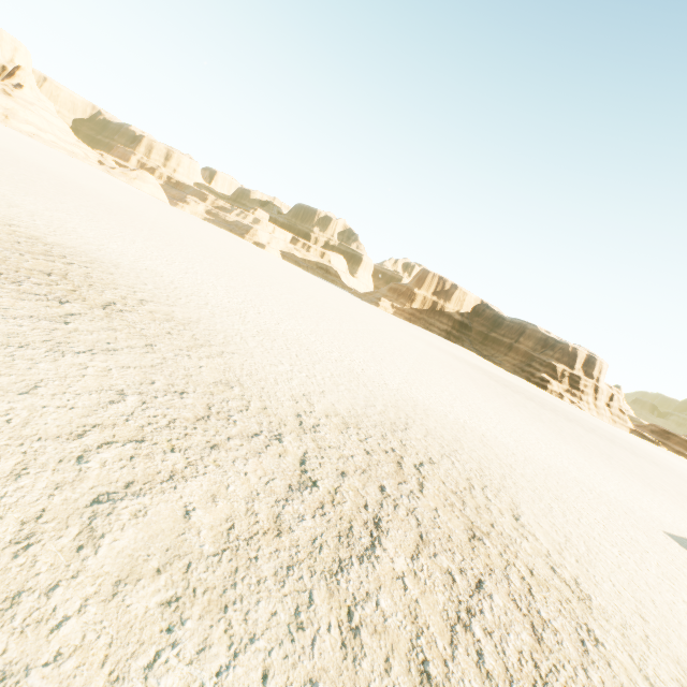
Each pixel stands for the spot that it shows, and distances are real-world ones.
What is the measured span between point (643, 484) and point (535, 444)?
738cm

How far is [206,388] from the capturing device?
4.43 meters

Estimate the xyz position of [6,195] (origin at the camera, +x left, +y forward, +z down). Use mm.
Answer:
(9544, 9742, -4186)

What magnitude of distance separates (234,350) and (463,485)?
4.50m

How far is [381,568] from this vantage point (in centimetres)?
286

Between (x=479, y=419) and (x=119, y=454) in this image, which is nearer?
(x=119, y=454)

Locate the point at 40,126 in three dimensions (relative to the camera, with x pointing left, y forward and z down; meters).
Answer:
(65.44, 74.12, -46.91)

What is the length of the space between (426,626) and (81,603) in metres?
2.22

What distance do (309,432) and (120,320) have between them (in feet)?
11.0

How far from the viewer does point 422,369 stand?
16.2m

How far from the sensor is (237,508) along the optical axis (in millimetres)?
2748

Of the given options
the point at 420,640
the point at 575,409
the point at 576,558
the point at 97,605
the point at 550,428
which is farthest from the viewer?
the point at 575,409

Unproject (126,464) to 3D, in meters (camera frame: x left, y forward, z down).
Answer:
(1.67, 2.64, 0.93)

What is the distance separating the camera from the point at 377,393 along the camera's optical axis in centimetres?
820

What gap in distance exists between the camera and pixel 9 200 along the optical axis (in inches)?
368

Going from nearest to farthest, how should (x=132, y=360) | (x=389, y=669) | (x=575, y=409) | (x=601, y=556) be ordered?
(x=389, y=669) → (x=132, y=360) → (x=601, y=556) → (x=575, y=409)

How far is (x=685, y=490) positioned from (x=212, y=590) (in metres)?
28.8

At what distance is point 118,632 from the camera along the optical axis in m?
1.65

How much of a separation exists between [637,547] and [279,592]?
24.6ft

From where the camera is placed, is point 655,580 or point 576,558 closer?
point 576,558

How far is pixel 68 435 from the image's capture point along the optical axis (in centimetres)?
265

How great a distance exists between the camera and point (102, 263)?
7719mm

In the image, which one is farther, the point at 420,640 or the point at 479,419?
the point at 479,419
